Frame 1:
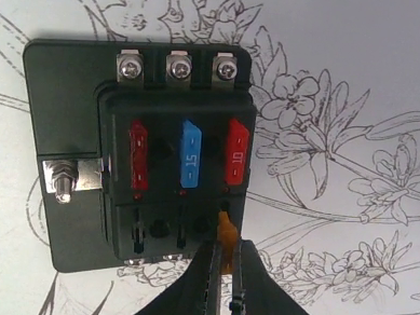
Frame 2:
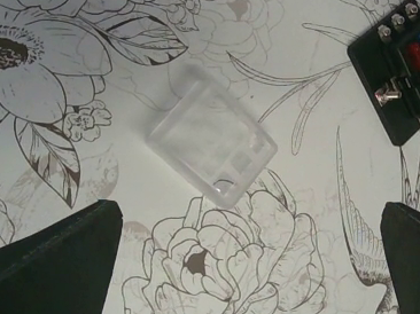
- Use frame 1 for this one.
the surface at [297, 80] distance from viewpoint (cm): 16
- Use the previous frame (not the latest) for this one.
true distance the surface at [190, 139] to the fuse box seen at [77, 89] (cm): 4
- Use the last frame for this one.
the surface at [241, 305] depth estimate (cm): 29
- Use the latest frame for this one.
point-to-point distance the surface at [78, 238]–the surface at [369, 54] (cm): 24
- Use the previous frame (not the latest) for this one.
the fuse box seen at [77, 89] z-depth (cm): 13
